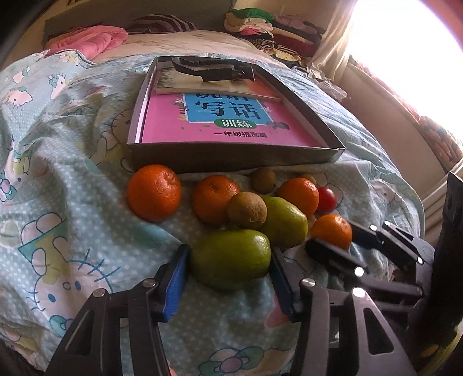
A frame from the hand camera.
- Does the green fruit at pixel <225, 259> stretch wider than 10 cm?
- No.
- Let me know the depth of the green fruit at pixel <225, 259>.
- The depth is 94 mm.
